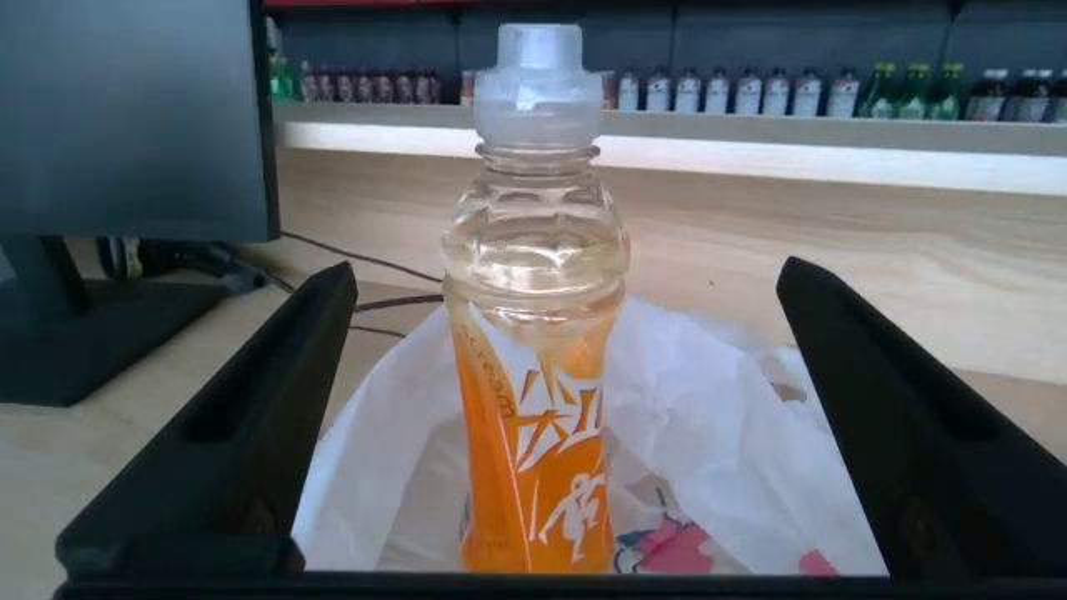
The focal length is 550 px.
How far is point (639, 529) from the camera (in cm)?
28.4
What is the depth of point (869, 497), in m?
0.090
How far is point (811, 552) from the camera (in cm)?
24.9
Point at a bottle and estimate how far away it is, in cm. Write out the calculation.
Location: (536, 242)
Opposite edges: (445, 298), (622, 298)
Size in the image = 622 - 445 = 177 px
Real size ~ 5.7 cm
Depth = focal length * real size / size in the image = 550 * 5.7 / 177 = 17.7 cm
